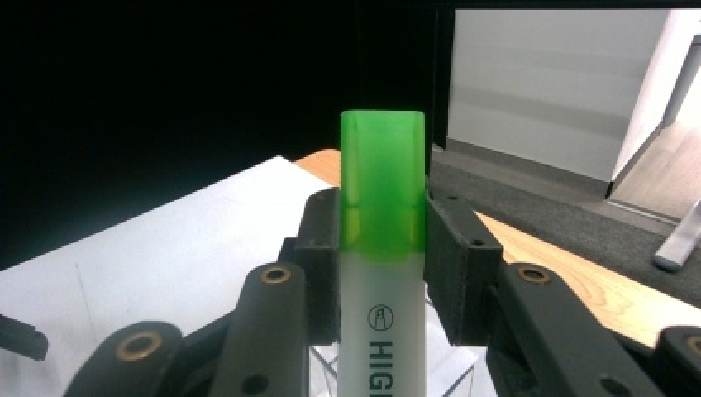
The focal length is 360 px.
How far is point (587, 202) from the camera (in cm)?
152.5
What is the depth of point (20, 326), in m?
0.257
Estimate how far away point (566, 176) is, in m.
1.642
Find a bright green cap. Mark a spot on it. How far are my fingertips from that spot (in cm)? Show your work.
Where the fingertips would meet: pixel (378, 219), depth ≈ 11.2 cm
Bright green cap: pixel (382, 179), depth ≈ 9.3 cm
Ahead = object depth - fingertip depth = 9.3 - 11.2 = -1.9 cm
Right of the fingertips ≈ 0.0 cm
Down from the fingertips ≈ -1.1 cm
Straight-line distance = √(ahead² + right² + down²) = √((-1.9)² + 0.0² + (-1.1)²) = 2.2 cm
